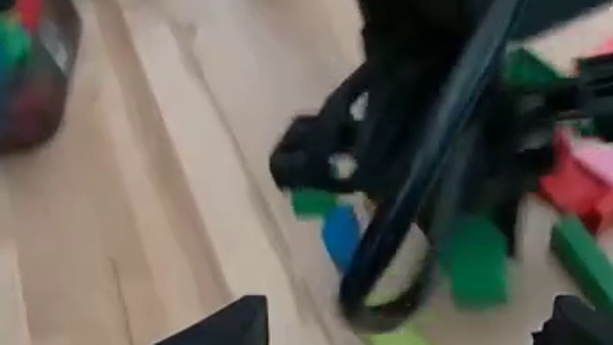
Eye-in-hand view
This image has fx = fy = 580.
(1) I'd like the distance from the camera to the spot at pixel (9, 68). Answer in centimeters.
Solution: approx. 51 cm
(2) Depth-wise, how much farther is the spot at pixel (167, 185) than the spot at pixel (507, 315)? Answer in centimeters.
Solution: approx. 13 cm
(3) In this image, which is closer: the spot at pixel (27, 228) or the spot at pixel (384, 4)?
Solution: the spot at pixel (384, 4)
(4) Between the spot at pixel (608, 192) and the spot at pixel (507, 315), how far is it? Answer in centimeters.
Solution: approx. 10 cm
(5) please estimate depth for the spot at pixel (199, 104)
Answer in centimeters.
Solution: approx. 50 cm
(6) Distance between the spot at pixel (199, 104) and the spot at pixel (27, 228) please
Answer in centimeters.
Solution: approx. 17 cm
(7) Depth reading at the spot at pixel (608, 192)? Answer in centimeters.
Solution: approx. 34 cm
